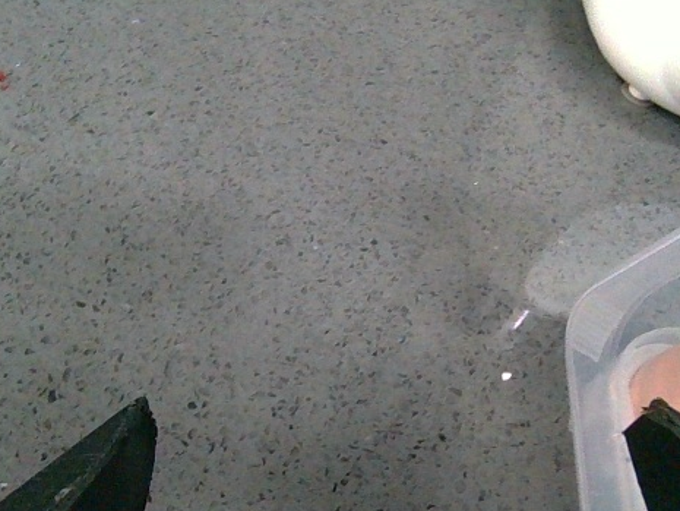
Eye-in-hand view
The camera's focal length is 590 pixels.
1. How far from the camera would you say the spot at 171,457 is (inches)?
About 7.0 inches.
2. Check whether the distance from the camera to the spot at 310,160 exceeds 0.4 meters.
no
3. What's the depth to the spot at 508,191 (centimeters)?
Depth: 26.3 centimeters.
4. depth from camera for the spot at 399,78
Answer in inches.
Looks like 11.8 inches.
